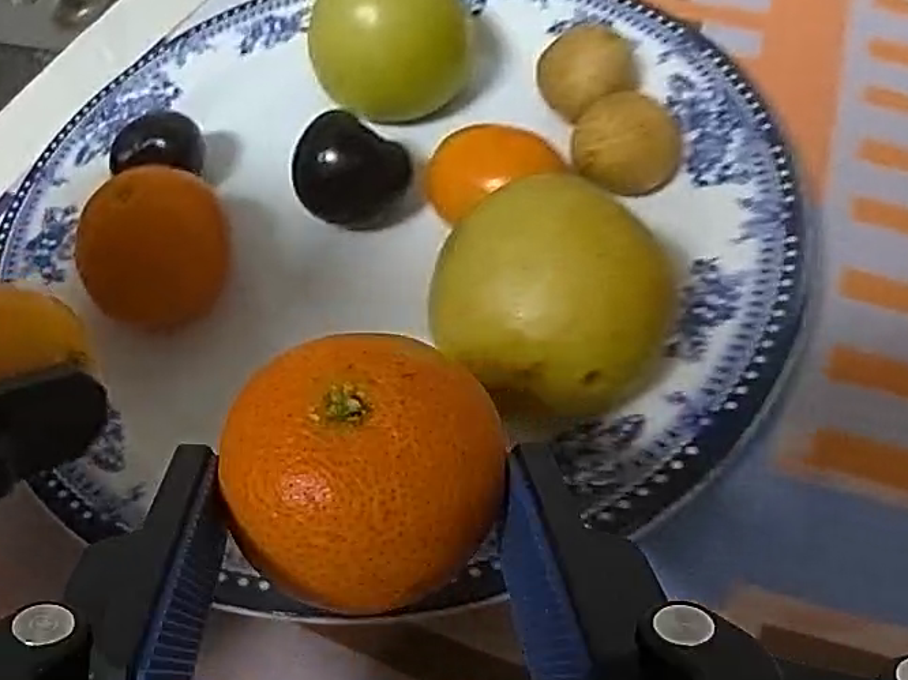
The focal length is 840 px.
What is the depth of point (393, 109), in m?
0.23
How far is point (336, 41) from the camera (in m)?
0.23
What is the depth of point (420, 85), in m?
0.23
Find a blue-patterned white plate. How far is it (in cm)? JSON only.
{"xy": [237, 74], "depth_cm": 26.9}
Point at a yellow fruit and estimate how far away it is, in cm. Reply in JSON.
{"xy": [548, 289], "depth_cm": 14.6}
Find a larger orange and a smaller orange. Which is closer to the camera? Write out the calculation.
Larger orange: at (359, 449), depth ≈ 10.6 cm
Smaller orange: at (472, 160), depth ≈ 19.4 cm
Comparison: 10.6 < 19.4
Answer: larger orange
